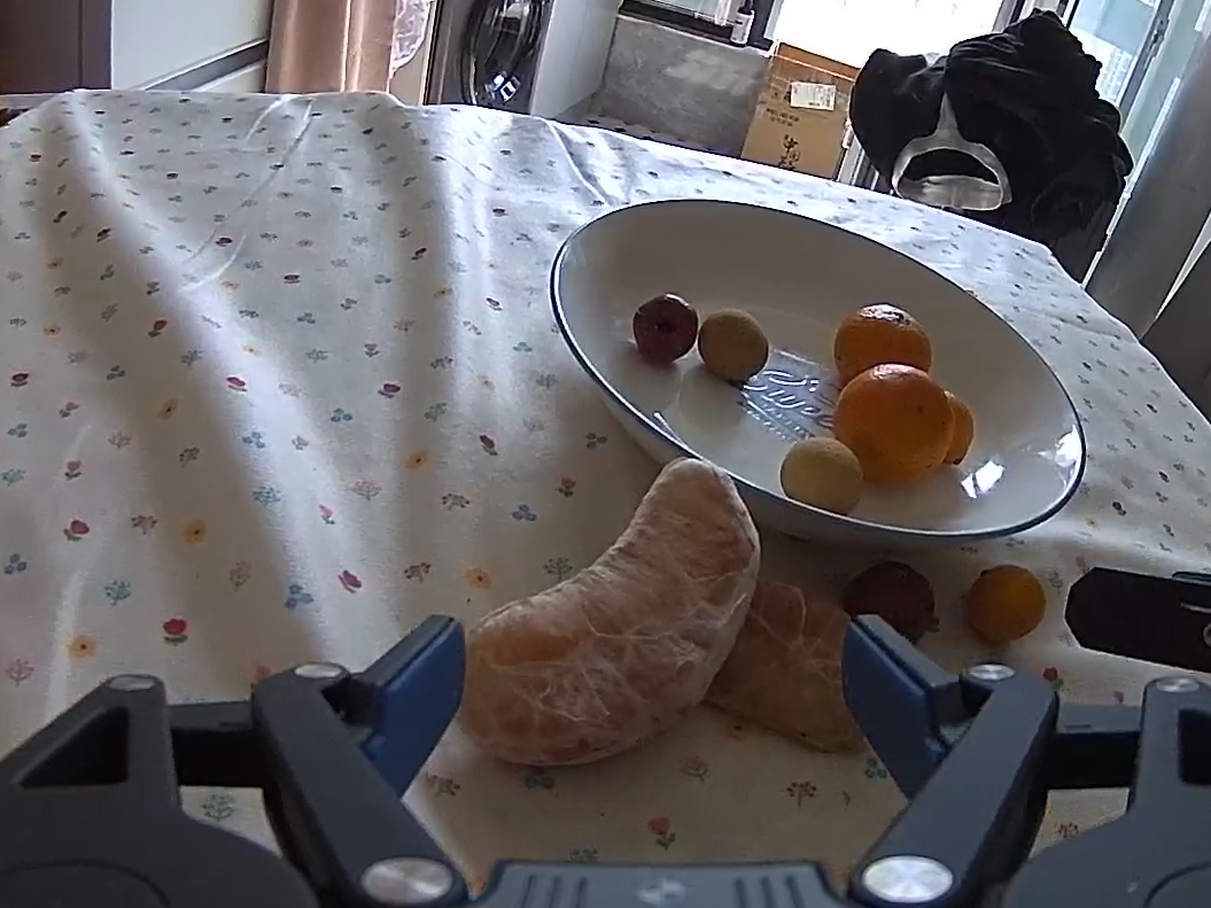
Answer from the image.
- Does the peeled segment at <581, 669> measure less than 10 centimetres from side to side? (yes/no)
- Yes.
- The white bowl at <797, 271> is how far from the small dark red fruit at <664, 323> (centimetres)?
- 9.7 centimetres.
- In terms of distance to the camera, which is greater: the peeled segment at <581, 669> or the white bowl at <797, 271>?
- The white bowl.
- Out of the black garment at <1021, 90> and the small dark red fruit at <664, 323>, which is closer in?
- The small dark red fruit.
